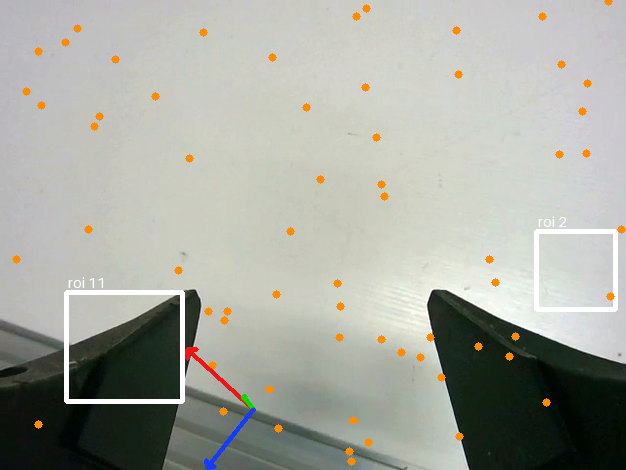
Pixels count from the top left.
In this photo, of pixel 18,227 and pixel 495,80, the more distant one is pixel 18,227.
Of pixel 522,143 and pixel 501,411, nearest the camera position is pixel 501,411.
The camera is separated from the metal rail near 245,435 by 0.330 metres.
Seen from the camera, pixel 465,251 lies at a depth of 0.330 metres.
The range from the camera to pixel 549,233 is 0.319 metres.
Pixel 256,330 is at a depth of 0.350 metres.
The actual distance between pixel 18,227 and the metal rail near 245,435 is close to 0.350 metres.
